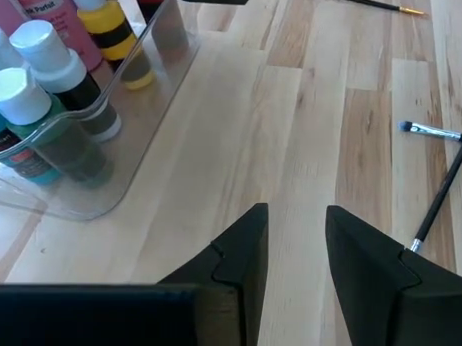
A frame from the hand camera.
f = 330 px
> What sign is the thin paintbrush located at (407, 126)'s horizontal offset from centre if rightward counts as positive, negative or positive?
positive
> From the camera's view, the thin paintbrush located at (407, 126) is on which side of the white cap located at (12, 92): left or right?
right
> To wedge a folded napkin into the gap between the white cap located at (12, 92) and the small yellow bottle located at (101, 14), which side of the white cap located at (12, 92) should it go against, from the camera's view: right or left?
right
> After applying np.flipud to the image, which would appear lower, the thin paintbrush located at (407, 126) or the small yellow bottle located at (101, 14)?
the small yellow bottle
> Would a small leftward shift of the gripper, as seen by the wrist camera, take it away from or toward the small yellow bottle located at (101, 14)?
toward
